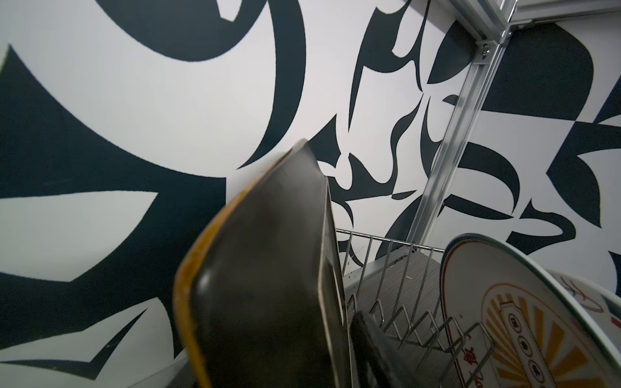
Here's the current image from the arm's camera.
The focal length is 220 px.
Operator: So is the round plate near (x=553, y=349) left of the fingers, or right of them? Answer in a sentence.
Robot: To center on the round plate near (x=553, y=349), the arm must translate right.
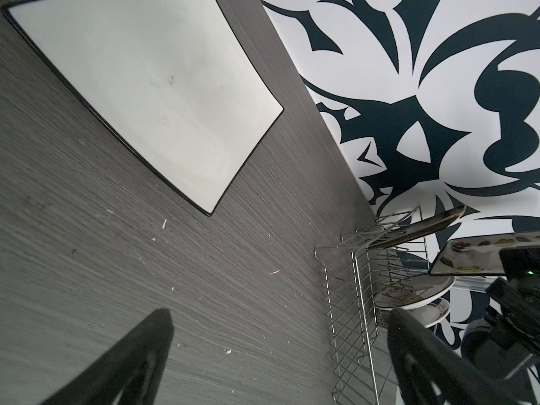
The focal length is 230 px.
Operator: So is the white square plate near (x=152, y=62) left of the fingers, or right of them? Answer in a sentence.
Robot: To center on the white square plate near (x=152, y=62), the arm must translate left.
